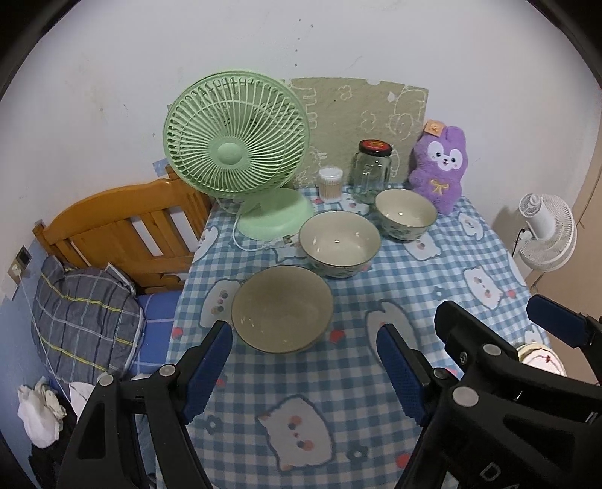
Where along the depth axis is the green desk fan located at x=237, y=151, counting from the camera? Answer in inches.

10.5

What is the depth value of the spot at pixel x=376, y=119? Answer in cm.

43.4

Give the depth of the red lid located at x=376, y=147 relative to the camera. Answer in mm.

418

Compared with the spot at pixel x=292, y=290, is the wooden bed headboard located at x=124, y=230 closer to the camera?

No.

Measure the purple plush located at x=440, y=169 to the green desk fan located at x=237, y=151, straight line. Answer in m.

0.427

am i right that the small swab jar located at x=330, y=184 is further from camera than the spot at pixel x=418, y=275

Yes.

